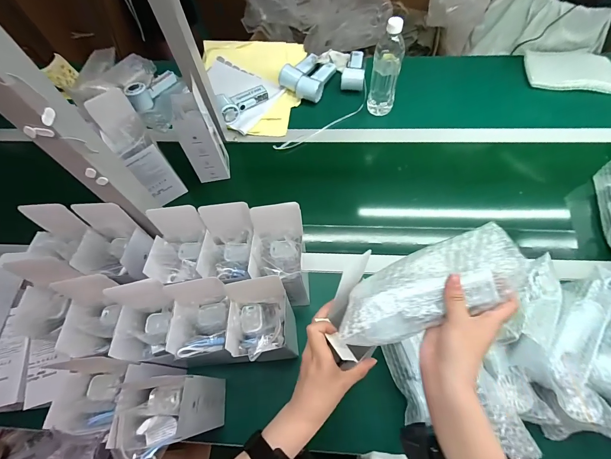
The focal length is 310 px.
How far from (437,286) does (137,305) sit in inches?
14.95

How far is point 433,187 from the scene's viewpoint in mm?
1268

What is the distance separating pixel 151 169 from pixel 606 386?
2.751 ft

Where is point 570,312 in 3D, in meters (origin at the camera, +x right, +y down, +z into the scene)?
(0.408, 0.127, 0.469)

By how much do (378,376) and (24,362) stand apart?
0.581 meters

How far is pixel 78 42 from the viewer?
149.7 cm

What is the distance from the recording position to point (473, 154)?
3.797 ft

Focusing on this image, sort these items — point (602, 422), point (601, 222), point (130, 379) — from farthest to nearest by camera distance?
point (601, 222) > point (602, 422) > point (130, 379)

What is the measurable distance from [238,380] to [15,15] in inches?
68.45

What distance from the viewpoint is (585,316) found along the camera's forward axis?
46.7cm

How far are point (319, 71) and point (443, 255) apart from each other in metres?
0.706

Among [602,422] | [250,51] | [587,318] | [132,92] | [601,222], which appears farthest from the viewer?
[250,51]

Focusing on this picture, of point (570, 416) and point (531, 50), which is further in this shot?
point (531, 50)

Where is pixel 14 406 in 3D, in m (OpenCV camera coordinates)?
(-0.471, 0.287, 0.495)

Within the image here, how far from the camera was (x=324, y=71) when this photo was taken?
2.802ft

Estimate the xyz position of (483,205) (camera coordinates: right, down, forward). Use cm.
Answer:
(70.3, -9.5, 120.2)

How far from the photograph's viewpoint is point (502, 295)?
0.317 m

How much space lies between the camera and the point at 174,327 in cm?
39.8

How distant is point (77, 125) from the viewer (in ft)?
1.080

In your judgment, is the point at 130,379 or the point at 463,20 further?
the point at 463,20

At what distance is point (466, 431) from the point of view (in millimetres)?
279

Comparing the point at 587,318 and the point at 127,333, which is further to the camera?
the point at 587,318

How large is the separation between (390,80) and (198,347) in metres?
0.699
